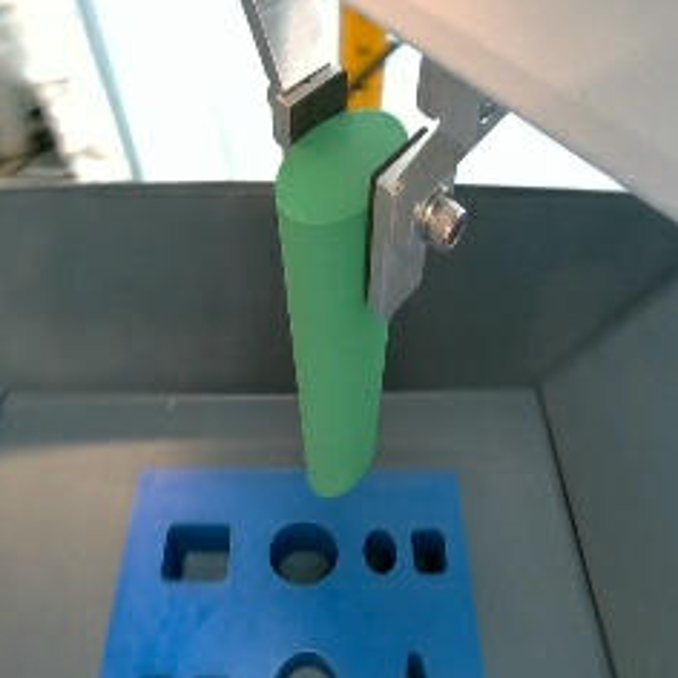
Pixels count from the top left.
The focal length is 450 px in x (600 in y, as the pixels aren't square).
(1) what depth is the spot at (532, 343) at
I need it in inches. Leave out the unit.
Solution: 15.6
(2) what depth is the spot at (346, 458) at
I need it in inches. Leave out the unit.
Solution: 8.1
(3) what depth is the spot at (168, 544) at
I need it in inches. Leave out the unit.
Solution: 11.8
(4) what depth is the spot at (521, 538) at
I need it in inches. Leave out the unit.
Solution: 14.2
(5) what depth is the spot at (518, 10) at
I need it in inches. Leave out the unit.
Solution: 2.6
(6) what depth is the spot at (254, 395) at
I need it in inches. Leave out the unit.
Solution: 16.0
